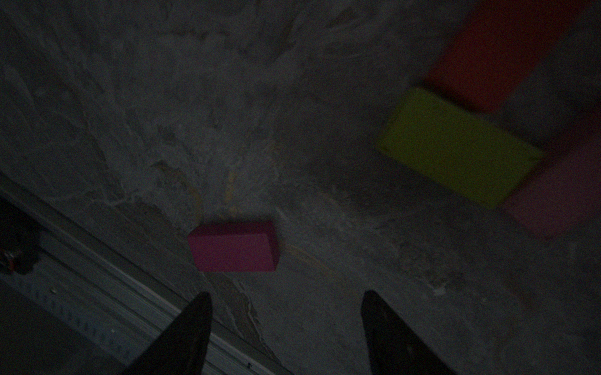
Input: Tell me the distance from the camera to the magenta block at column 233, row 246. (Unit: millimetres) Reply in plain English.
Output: The estimated depth of the magenta block at column 233, row 246 from the camera is 138 mm.
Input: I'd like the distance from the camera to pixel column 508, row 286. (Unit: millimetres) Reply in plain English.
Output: The depth at pixel column 508, row 286 is 125 mm.
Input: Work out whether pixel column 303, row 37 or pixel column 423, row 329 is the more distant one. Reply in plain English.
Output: In terms of distance to the camera, between pixel column 303, row 37 and pixel column 423, row 329 the larger belongs to pixel column 423, row 329.
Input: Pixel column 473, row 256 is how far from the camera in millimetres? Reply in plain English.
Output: The range from the camera to pixel column 473, row 256 is 124 mm.
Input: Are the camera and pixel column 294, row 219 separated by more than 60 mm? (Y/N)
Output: Y
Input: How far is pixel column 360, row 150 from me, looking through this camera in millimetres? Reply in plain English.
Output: The camera sees pixel column 360, row 150 at a depth of 118 mm.
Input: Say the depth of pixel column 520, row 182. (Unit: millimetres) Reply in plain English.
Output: Looking through the camera, pixel column 520, row 182 is about 99 mm away.
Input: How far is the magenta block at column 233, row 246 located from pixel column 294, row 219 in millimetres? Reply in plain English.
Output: The direct distance between the magenta block at column 233, row 246 and pixel column 294, row 219 works out to 44 mm.
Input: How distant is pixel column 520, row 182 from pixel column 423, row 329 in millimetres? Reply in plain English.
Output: A string stretched from pixel column 423, row 329 to pixel column 520, row 182 would measure 108 mm.
